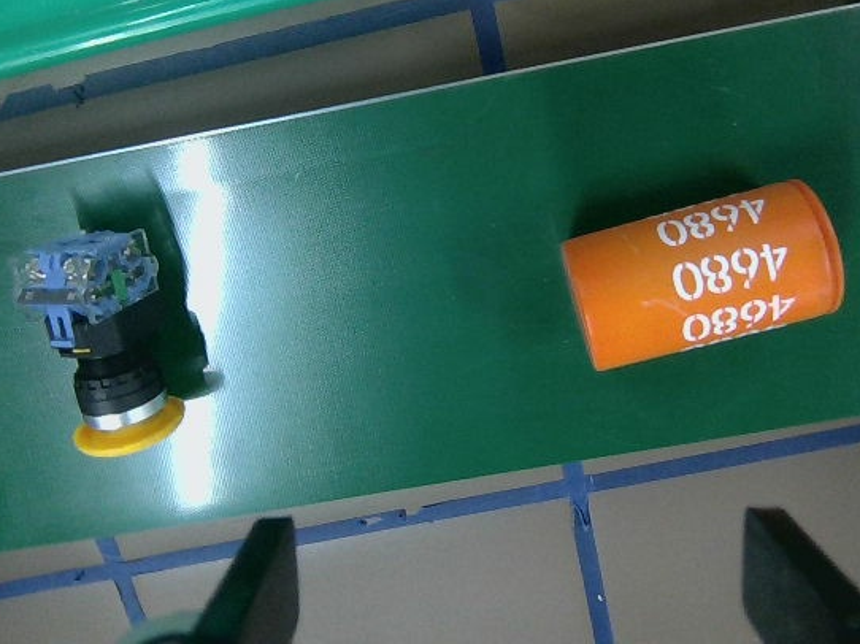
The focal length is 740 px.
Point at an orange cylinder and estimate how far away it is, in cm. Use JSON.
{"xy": [740, 264], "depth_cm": 23.2}
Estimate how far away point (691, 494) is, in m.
0.374
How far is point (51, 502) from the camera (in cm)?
29.8
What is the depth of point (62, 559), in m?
0.391
